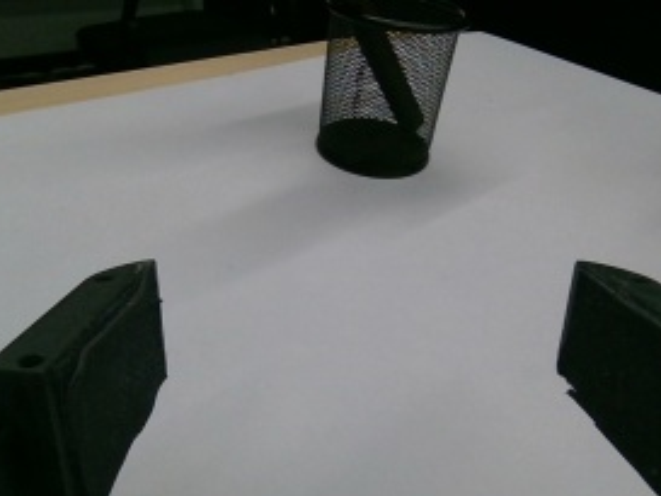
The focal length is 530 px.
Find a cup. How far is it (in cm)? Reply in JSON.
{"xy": [388, 83], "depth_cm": 31.9}
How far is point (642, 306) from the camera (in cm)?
8.5
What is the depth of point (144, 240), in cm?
28.2
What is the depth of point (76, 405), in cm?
7.1
